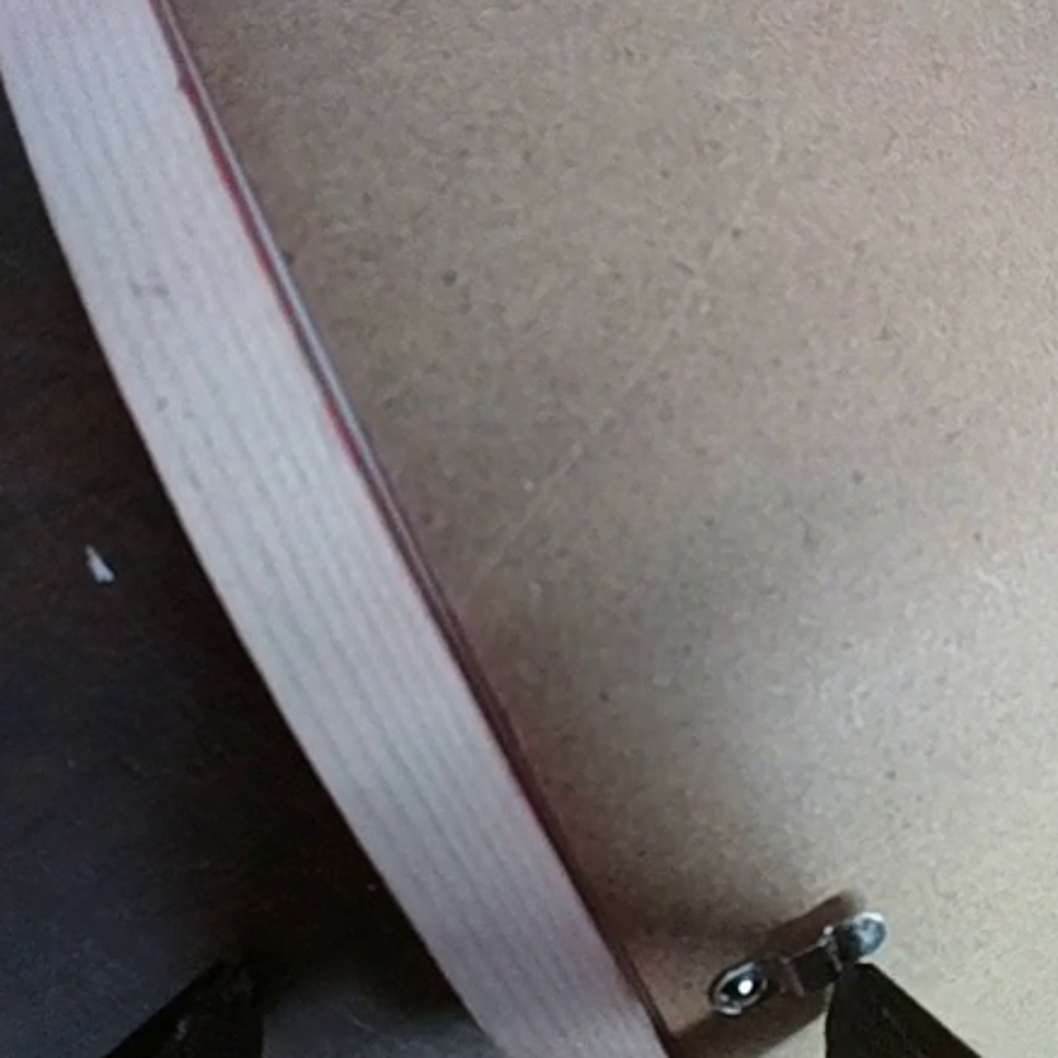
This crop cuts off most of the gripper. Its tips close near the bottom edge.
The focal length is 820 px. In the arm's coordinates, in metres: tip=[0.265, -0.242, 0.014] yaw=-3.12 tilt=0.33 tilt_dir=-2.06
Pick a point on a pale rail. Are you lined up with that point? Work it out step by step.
Pale rail: at (323, 616)
Going straight down, the gripper lands at: (544, 1013)
Gap right in the picture ≈ -0.023 m
Gap up in the picture ≈ 0.053 m
Picture right, in the arm's axes = (cos(yaw), sin(yaw)) = (cos(-3.12), sin(-3.12)) = (-1.000, -0.022)
Picture up, in the arm's axes = (-sin(yaw), cos(yaw)) = (0.022, -1.000)
Move = gap right × picture right + gap up × picture up = -0.023 × (-1.000, -0.022) + 0.053 × (0.022, -1.000) = (0.024, -0.052) m
Target = tip + move = (0.265, -0.242) + (0.024, -0.052) = (0.289, -0.294) m
Distance to move = √(0.024² + (-0.052)²) = 0.057 m
Lined up (within 0.02 m)? 0.057 ≥ 0.02, so no
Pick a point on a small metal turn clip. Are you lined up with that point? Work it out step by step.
Small metal turn clip: at (795, 967)
Going straight down, the gripper lands at: (544, 1013)
Gap right in the picture ≈ 0.036 m
Gap up in the picture ≈ -0.001 m
Picture right, in the arm's axes = (cos(yaw), sin(yaw)) = (cos(-3.12), sin(-3.12)) = (-1.000, -0.022)
Picture up, in the arm's axes = (-sin(yaw), cos(yaw)) = (0.022, -1.000)
Move = gap right × picture right + gap up × picture up = 0.036 × (-1.000, -0.022) + (-0.001) × (0.022, -1.000) = (-0.036, 0.000) m
Target = tip + move = (0.265, -0.242) + (-0.036, 0.000) = (0.229, -0.242) m
Distance to move = √((-0.036)² + 0.000²) = 0.036 m
Lined up (within 0.02 m)? 0.036 ≥ 0.02, so no
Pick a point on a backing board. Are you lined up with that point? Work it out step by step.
Backing board: at (783, 422)
Going straight down, the gripper lands at: (544, 1013)
Gap right in the picture ≈ 0.028 m
Gap up in the picture ≈ 0.072 m
Picture right, in the arm's axes = (cos(yaw), sin(yaw)) = (cos(-3.12), sin(-3.12)) = (-1.000, -0.022)
Picture up, in the arm's axes = (-sin(yaw), cos(yaw)) = (0.022, -1.000)
Move = gap right × picture right + gap up × picture up = 0.028 × (-1.000, -0.022) + 0.072 × (0.022, -1.000) = (-0.026, -0.073) m
Target = tip + move = (0.265, -0.242) + (-0.026, -0.073) = (0.239, -0.315) m
Distance to move = √((-0.026)² + (-0.073)²) = 0.077 m
Lined up (within 0.02 m)? 0.077 ≥ 0.02, so no
